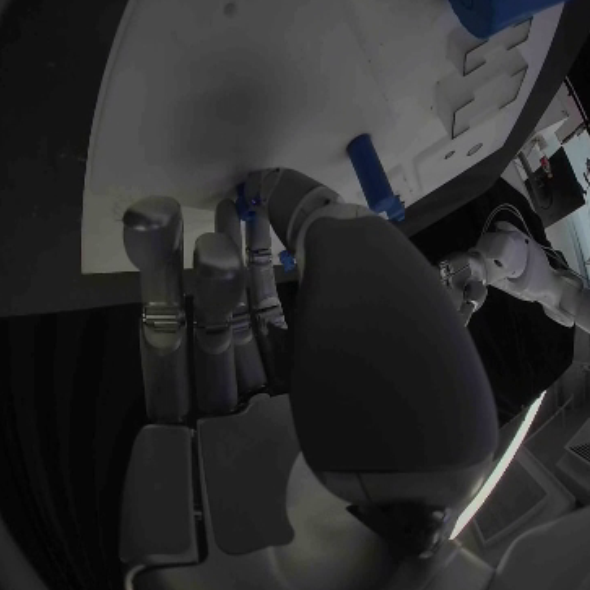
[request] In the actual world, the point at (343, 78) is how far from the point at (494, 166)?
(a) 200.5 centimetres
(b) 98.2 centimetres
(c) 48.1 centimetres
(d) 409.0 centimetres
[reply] c
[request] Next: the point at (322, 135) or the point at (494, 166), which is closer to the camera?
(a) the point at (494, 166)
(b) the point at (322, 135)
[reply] b
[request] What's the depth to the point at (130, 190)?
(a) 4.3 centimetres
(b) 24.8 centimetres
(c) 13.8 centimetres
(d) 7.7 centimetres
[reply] d
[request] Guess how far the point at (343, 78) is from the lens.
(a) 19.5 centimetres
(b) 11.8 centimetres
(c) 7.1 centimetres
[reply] c
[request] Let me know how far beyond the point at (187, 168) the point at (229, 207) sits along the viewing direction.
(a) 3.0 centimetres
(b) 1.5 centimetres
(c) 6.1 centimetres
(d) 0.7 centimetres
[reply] a
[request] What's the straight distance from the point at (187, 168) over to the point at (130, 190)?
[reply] 2.8 centimetres
